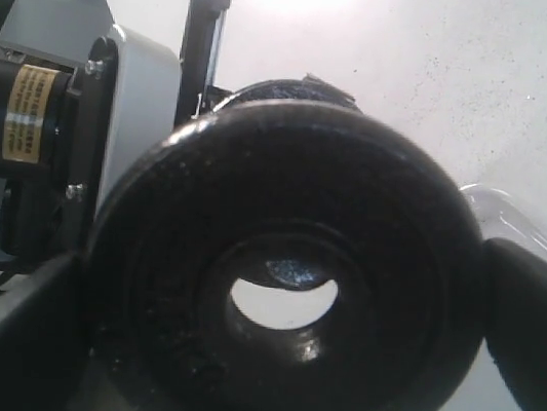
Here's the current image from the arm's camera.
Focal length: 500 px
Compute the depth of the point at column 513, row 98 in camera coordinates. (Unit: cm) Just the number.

34.3

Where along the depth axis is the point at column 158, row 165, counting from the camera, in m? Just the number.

0.092

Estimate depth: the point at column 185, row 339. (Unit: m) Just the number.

0.099

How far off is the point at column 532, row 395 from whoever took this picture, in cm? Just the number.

9.1

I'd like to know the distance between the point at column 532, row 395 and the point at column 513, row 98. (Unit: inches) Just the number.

11.7

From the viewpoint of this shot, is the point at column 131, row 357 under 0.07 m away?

no

